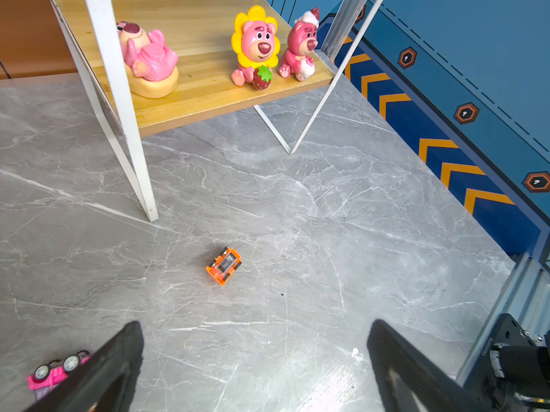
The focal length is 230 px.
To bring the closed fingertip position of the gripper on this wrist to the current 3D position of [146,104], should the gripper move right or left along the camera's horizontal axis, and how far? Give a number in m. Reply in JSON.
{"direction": "left", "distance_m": 0.110}

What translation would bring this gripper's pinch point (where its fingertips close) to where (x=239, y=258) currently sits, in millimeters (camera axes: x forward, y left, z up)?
(217, 42, -17)

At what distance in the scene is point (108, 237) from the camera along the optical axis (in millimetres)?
287

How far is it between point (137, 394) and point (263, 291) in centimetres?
17.3

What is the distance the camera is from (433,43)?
58.1 centimetres

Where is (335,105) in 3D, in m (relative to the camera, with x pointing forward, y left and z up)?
(0.606, -0.153, 0.242)

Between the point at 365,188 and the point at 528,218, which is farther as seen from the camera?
the point at 528,218

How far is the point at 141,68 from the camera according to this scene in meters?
0.183

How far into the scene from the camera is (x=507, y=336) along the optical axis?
444mm

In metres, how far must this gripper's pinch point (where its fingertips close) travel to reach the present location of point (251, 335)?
0.232

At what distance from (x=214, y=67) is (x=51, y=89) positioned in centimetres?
31.3

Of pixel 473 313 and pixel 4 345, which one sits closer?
pixel 4 345

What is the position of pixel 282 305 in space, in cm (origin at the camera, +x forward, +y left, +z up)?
(33.0, -0.9, -13.1)

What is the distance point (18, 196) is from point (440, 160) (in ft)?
2.845

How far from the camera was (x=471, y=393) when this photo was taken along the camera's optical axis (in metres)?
0.371

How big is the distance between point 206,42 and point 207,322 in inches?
12.77

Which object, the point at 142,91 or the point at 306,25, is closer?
the point at 142,91

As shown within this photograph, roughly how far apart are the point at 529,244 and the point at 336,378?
1.926ft

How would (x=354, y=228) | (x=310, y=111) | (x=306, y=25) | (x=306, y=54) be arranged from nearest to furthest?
(x=306, y=25) < (x=306, y=54) < (x=354, y=228) < (x=310, y=111)

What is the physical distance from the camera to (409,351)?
7.8 centimetres

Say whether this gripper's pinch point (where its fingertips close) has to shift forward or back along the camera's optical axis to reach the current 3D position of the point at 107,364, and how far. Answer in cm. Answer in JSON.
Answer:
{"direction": "back", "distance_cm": 2.6}

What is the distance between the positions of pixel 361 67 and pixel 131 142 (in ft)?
2.454

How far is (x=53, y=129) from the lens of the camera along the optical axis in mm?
322

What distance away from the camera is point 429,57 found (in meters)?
0.597

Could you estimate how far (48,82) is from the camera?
35.3cm

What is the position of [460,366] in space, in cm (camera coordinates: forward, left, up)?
(39.0, -28.8, -23.5)

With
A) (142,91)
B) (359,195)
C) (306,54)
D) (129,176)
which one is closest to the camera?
(142,91)
